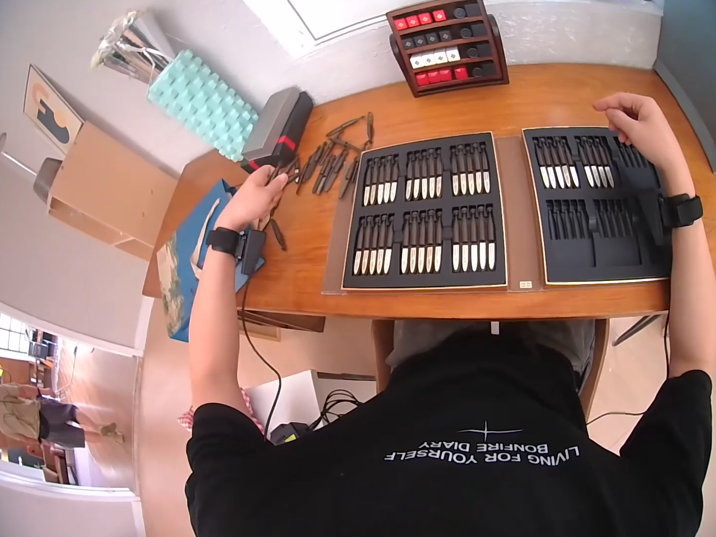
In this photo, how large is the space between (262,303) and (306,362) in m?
0.91

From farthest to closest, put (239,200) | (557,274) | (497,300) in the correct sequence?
1. (239,200)
2. (497,300)
3. (557,274)

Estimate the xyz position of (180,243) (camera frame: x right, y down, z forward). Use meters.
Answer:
(-0.425, -0.059, 0.630)

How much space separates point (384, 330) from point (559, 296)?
0.39m

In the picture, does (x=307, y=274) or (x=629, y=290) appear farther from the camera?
(x=307, y=274)

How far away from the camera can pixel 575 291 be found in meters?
0.30

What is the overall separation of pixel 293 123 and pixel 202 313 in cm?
46.5

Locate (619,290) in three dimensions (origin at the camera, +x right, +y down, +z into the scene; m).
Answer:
(0.320, 0.028, 0.266)

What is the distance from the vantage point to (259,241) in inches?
17.67

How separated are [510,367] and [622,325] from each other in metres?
0.83

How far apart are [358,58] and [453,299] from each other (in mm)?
536

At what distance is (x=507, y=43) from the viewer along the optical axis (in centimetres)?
41.0

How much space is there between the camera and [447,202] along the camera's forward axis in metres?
0.40

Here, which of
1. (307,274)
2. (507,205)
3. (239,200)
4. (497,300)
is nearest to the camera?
(497,300)

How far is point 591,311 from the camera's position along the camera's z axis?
282 mm

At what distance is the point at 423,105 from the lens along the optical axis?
0.50 m

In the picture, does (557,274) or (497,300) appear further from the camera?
(497,300)

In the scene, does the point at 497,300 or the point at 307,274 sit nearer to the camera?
the point at 497,300

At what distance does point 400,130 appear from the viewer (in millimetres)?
502

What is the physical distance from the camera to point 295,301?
0.49 meters

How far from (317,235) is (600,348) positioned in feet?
1.90

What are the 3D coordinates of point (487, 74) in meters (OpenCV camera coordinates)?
(0.216, -0.329, 0.399)

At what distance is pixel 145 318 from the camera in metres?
2.03
